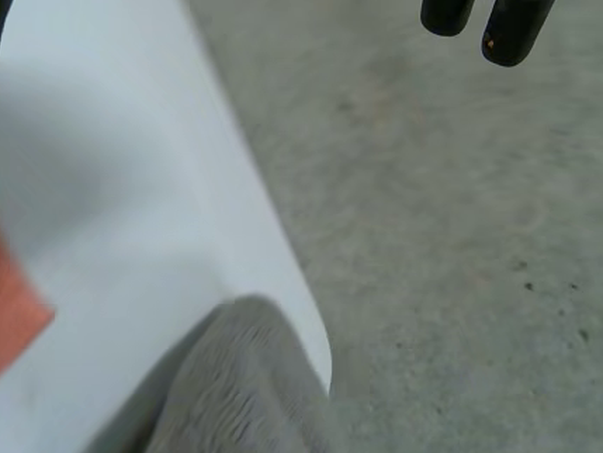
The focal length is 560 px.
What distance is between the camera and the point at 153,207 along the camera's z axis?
1.073 feet

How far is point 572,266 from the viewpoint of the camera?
0.545 m

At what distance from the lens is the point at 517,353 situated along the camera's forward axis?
1.915 feet

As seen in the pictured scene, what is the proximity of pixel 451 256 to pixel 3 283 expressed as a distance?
44.3 cm

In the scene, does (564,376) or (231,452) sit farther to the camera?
(564,376)

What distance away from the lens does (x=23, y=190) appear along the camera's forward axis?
225 mm

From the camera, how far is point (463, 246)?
0.556 m

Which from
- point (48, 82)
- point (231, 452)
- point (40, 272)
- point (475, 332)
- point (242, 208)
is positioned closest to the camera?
point (231, 452)

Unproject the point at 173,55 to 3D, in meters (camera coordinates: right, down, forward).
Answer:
(-0.105, -0.141, 0.443)

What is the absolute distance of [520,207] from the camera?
53.4 centimetres

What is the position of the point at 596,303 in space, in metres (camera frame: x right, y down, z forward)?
(0.286, 0.073, 0.554)

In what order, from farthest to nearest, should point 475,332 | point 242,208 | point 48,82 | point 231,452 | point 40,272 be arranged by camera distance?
point 475,332 > point 242,208 > point 48,82 > point 40,272 > point 231,452

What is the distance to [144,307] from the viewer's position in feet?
0.928

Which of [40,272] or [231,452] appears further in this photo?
[40,272]

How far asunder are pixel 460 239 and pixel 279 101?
0.223m

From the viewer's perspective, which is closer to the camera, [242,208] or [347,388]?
[242,208]

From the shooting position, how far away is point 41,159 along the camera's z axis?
0.242m

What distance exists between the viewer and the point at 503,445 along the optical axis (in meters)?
0.621

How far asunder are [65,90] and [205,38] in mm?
275

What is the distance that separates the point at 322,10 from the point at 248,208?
196 mm

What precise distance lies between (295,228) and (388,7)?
0.762ft

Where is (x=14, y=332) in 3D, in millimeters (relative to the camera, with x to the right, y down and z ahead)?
(-104, 39, 199)

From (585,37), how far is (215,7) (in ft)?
1.092
